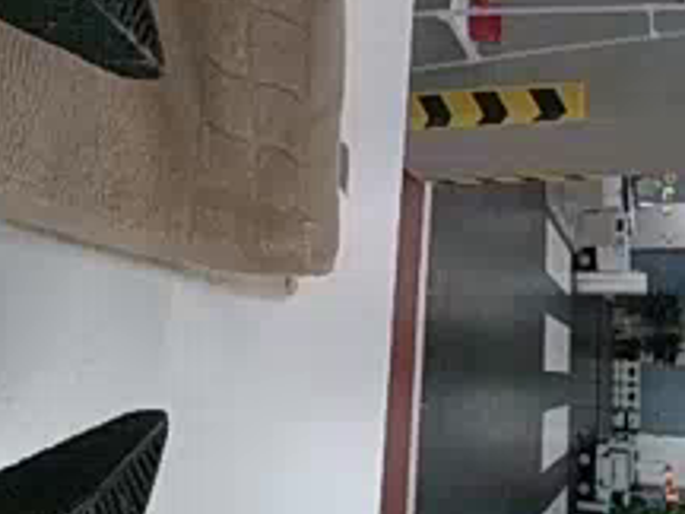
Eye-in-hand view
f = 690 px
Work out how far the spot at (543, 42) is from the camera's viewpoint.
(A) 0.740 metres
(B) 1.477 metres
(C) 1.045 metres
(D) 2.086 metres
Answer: (D)
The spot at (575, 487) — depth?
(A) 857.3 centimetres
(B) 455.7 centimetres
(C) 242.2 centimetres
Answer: (A)
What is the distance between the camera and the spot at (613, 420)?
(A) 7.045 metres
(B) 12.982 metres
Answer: (B)
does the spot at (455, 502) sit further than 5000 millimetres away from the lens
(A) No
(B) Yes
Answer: (A)
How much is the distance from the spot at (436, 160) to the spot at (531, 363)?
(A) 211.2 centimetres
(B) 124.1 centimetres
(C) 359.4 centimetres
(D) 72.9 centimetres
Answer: (C)
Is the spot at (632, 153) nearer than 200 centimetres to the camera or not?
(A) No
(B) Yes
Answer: (A)
